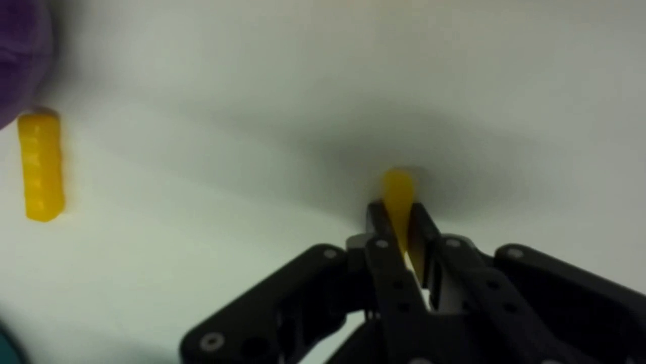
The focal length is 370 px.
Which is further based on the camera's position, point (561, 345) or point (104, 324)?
point (104, 324)

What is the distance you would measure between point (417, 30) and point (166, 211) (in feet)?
0.449

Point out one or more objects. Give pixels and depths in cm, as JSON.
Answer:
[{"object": "yellow plush fry", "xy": [397, 189], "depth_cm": 16.1}]

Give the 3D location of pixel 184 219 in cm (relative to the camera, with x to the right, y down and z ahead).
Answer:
(-6.7, 1.8, 17.9)

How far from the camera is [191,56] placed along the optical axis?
0.150 metres

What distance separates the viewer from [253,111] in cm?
15.6

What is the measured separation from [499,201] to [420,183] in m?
0.035

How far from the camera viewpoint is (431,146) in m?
0.155

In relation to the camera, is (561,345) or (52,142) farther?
(52,142)

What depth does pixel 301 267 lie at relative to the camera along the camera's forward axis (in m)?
0.113

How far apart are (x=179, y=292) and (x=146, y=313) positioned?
2.6 cm

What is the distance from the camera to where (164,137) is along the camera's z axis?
164 millimetres

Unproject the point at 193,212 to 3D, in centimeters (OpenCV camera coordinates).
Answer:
(-6.3, 1.4, 17.7)

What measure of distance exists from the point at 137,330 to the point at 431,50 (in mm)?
210

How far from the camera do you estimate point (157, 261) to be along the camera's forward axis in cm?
19.0

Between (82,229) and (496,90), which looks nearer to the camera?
(496,90)

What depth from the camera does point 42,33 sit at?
0.130 metres

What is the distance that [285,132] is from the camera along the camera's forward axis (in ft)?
0.519
